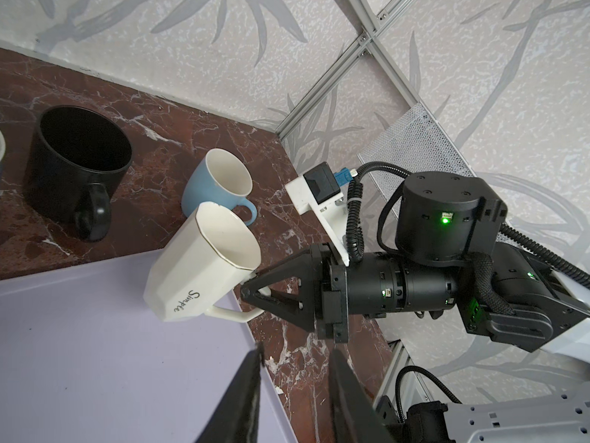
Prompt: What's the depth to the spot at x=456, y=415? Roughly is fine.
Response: Close to 383 mm.

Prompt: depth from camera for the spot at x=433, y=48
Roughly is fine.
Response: I'd say 644 mm.

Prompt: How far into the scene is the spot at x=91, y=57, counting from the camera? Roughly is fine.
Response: Around 435 mm.

